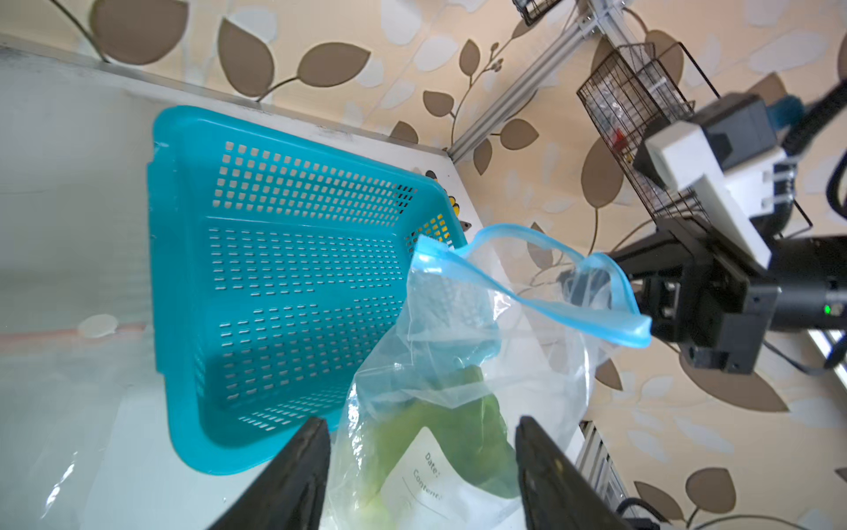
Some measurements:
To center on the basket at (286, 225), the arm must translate left.
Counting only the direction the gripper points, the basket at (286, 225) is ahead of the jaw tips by 0.293 metres.
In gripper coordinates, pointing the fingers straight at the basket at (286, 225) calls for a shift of 0.172 metres left and 0.040 metres down.
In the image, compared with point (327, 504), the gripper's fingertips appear higher.
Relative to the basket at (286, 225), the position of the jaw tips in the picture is lower.
